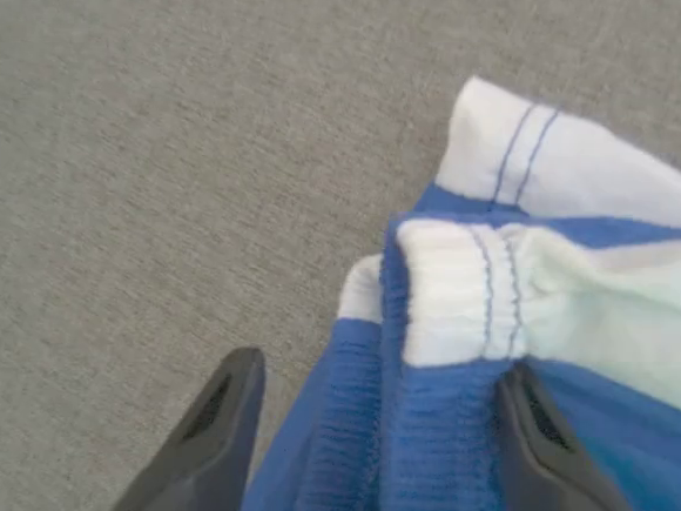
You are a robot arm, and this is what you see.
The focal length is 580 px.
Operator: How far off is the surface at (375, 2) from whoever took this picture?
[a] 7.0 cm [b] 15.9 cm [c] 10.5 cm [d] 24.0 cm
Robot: [b]
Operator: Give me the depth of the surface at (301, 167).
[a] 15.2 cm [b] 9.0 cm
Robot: [a]
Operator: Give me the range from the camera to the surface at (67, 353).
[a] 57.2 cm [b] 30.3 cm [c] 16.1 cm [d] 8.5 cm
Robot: [c]
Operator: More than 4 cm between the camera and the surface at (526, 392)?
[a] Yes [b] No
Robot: [a]
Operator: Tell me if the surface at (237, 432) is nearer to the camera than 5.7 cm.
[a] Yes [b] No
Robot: [b]
